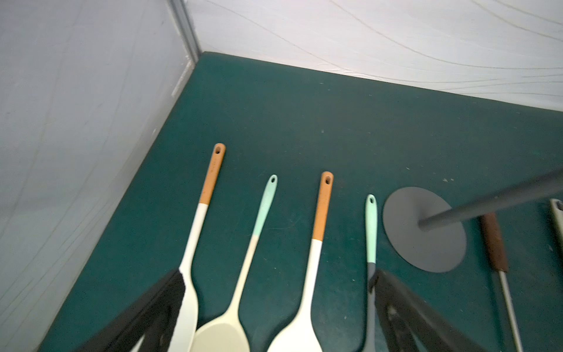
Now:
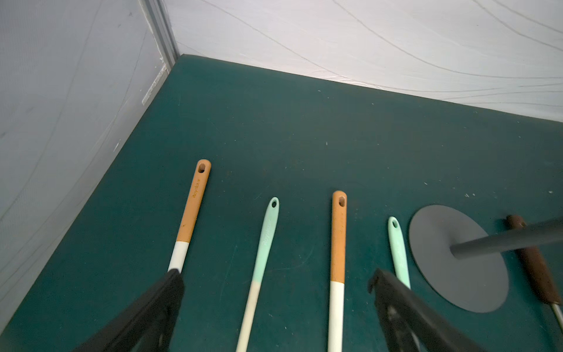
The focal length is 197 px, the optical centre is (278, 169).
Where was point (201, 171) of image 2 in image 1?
[218, 152]
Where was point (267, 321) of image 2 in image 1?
[262, 262]
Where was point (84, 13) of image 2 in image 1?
[130, 27]
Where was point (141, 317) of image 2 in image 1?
on the gripper
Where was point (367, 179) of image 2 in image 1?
[355, 162]
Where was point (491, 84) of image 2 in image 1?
[492, 75]
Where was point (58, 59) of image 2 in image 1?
[114, 65]
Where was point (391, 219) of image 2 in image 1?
[370, 196]
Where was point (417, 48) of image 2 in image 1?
[414, 42]
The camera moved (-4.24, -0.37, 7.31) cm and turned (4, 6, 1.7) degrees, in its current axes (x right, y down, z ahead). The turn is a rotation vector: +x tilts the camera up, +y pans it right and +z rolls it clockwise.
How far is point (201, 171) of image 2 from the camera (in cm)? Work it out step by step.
In image 1: (218, 152)
Lens distortion: small
Corrected for the turn = (218, 152) rotated by (-4, -6, -1.7) degrees = (195, 168)
Disparity in x = 195 - 201 = -6 px, too small to triangulate
Depth ≈ 32.9 cm
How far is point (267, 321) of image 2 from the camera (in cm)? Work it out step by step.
In image 1: (262, 262)
Lens distortion: small, but non-square pixels can throw off triangulation
Depth ≈ 23.7 cm
